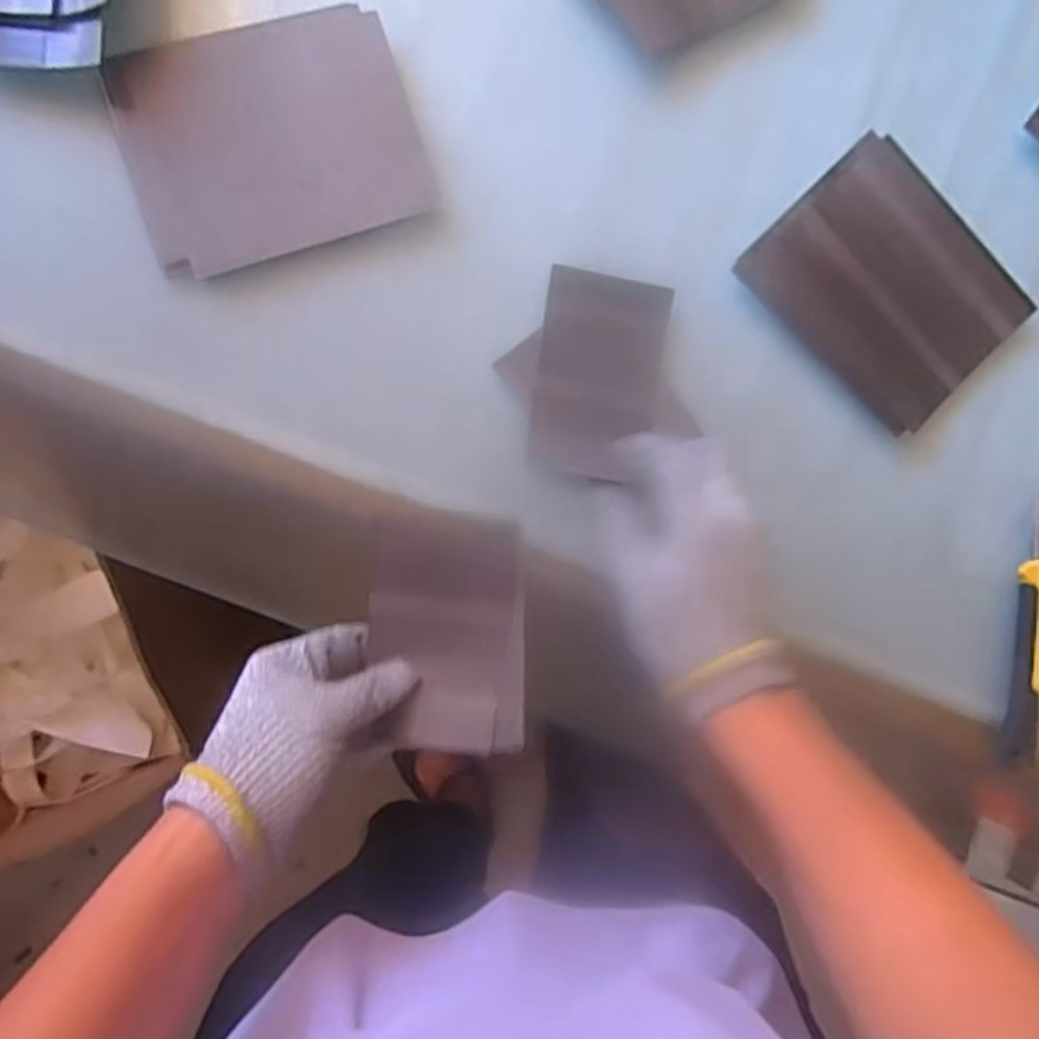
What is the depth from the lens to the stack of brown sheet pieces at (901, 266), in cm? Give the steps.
Edge pixels: (801, 194), (973, 372)
Physical span across the line of sight: about 15.0 cm
Apparent span = sqrt((973 - 801)^2 + (372 - 194)^2) = 248 px
Focal length: about 860 px
Distance = focal length * physical span / apparent span = 860 * 15.0 / 248 = 52.0 cm
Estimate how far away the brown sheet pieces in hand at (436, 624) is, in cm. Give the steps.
Edge pixels: (452, 521), (452, 754)
Physical span across the line of sight: about 12.2 cm
Apparent span = 754 - 521 = 233 px
Distance = focal length * physical span / apparent span = 860 * 12.2 / 233 = 45.0 cm
